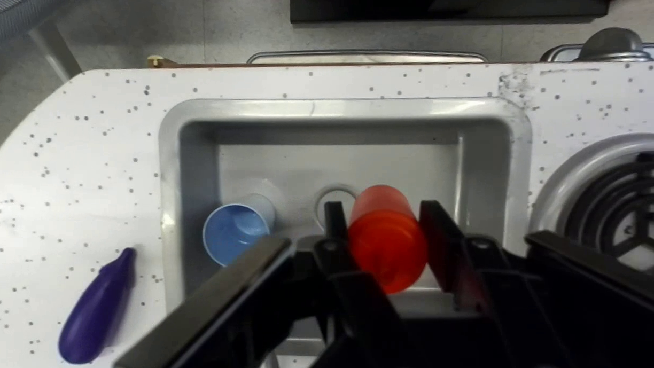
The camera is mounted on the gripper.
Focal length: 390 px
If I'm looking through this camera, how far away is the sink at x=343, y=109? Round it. 27 centimeters
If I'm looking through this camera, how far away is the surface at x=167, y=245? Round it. 28 centimeters
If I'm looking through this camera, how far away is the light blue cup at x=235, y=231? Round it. 30 centimeters
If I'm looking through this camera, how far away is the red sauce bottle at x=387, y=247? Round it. 13 centimeters
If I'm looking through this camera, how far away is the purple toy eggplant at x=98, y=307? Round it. 27 centimeters
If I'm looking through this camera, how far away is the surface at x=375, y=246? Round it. 13 centimeters
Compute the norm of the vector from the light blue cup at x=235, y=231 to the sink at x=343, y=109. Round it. 13 centimeters
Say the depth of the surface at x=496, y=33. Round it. 80 centimeters
